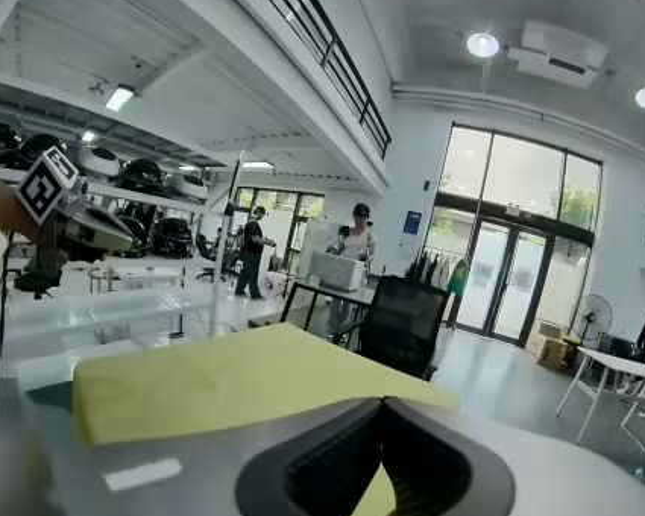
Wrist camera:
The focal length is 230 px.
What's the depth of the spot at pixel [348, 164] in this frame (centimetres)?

342.0 centimetres

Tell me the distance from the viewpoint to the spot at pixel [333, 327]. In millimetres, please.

2691 millimetres

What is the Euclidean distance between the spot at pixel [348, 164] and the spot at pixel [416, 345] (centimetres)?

292.5 centimetres

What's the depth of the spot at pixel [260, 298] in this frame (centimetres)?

473.5 centimetres

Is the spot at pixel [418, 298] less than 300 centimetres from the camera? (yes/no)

yes

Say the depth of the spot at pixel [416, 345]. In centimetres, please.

123.7 centimetres

